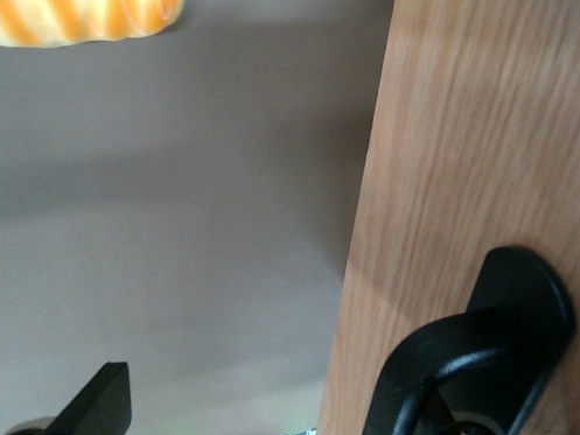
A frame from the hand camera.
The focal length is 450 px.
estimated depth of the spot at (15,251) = 0.349m
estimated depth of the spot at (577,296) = 0.118m
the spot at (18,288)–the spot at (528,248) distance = 0.375m
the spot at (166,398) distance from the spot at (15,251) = 0.227m
